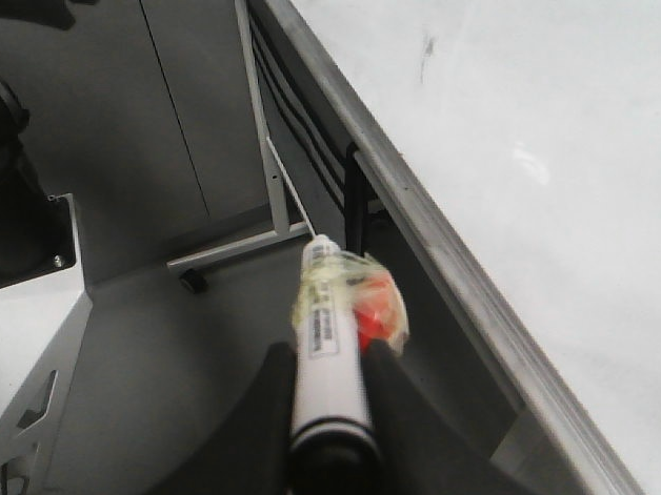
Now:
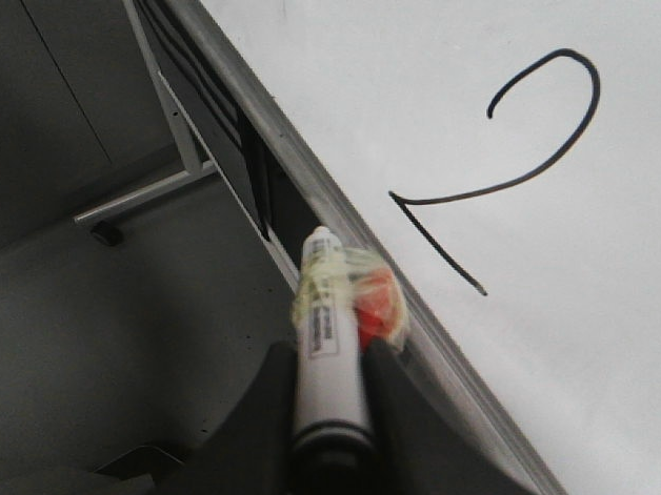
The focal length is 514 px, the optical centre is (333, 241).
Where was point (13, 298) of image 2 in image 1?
[100, 332]
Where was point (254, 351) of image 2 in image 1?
hidden
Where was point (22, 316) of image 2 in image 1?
[105, 350]
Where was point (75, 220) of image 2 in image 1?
[167, 265]
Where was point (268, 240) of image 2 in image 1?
hidden
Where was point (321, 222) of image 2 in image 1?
[440, 271]
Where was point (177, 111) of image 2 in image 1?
[277, 175]
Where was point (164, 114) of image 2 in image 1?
[265, 176]
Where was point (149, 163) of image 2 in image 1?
[243, 220]
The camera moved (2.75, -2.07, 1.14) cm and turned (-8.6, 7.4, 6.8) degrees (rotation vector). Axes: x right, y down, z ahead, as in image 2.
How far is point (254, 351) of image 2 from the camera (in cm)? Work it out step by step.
Match in image 1: hidden, so can't triangulate
Depth by eye ≈ 115.2 cm
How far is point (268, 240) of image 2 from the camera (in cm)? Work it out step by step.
Match in image 1: hidden, so can't triangulate
Depth by eye ≈ 74.5 cm
